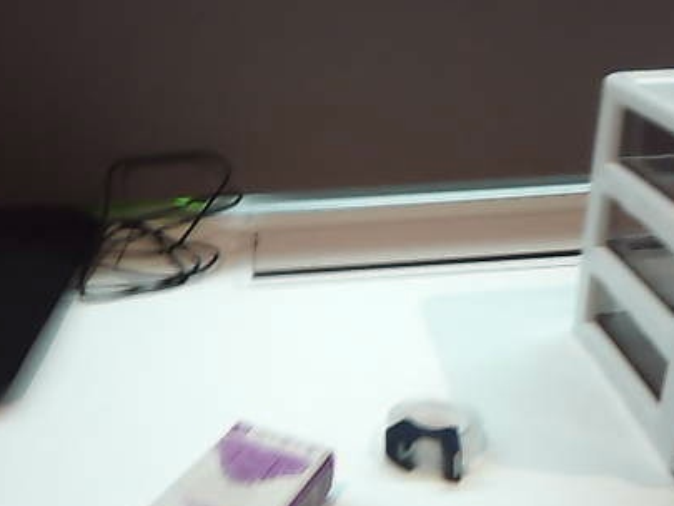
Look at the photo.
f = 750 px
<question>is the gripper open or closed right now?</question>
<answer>Can't tell, no gripper fingers are visible in the photo.</answer>
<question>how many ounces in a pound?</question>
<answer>16 ounces</answer>
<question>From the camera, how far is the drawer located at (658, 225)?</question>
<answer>roughly 0.355 meters</answer>
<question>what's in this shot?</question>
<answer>A blurry view of a white desktop with a purple and white box, a clear round item with a dark piece on it, a white drawer unit on the right, a tangle of black cable and a dark object at the left, all against a dark brown backdrop.</answer>
